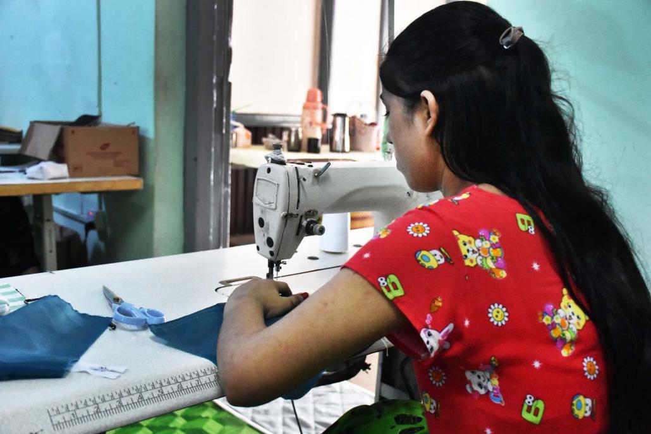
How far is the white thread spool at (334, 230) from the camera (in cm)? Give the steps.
Edges: (334, 213), (334, 253)
Real size parallel to the image plane ≈ 11.9 cm
Size in the image = 253 − 213 = 40 px
Focal length ≈ 620 px
Distance from the camera = focal length × real size / size in the image = 620 × 11.9 / 40 = 184.4 cm
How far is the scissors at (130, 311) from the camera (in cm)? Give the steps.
Edges: (102, 292), (165, 321)
Real size parallel to the image plane ≈ 12.8 cm
Size in the image = √((165 − 102)² + (321 − 292)²) = 69 px
Distance from the camera = focal length × real size / size in the image = 620 × 12.8 / 69 = 115.0 cm
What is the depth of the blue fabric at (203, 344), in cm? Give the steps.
Edges: (148, 326), (304, 396)
Real size parallel to the image plane ≈ 29.9 cm
Size in the image = √((304 − 148)² + (396 − 326)²) = 171 px
Distance from the camera = focal length × real size / size in the image = 620 × 29.9 / 171 = 108.4 cm
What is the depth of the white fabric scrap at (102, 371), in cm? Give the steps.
Edges: (72, 366), (123, 374)
Real size parallel to the image plane ≈ 7.9 cm
Size in the image = √((123 − 72)² + (374 − 366)²) = 52 px
Distance from the camera = focal length × real size / size in the image = 620 × 7.9 / 52 = 94.2 cm
